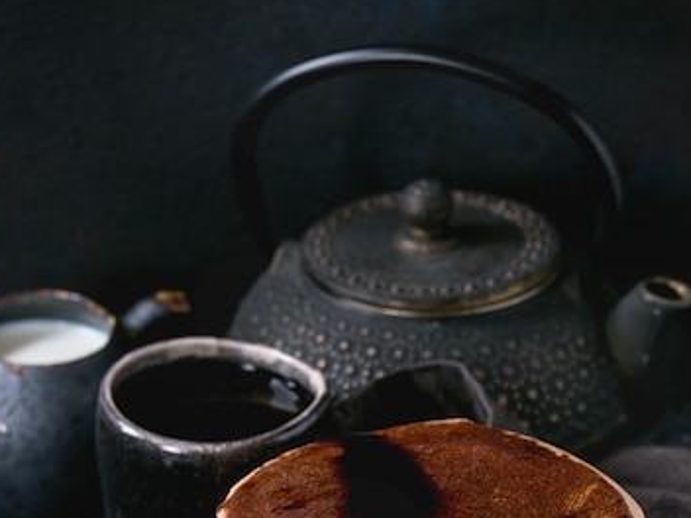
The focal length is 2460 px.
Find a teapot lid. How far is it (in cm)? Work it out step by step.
Position in the image: (432, 250)
Opposite edges: (303, 250), (558, 252)
Apparent span = sqrt((558 - 303)^2 + (252 - 250)^2) = 255 px
Real span ≈ 9.9 cm
Distance from the camera = focal length * real span / apparent span = 2460 * 9.9 / 255 = 95.5 cm
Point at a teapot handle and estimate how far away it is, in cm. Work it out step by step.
Position in the image: (407, 61)
Opposite edges: (238, 120), (587, 124)
Apparent span = sqrt((587 - 238)^2 + (124 - 120)^2) = 349 px
Real span ≈ 13.5 cm
Distance from the camera = focal length * real span / apparent span = 2460 * 13.5 / 349 = 95.2 cm
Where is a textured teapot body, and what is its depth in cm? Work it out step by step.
Position in the image: (489, 344)
Opposite edges: (242, 305), (619, 383)
Apparent span = sqrt((619 - 242)^2 + (383 - 305)^2) = 385 px
Real span ≈ 14.8 cm
Distance from the camera = focal length * real span / apparent span = 2460 * 14.8 / 385 = 94.6 cm
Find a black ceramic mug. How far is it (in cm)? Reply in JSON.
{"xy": [191, 454], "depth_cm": 81.5}
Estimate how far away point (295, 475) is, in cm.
77.2
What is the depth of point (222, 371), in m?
0.861
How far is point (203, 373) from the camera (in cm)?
86.0
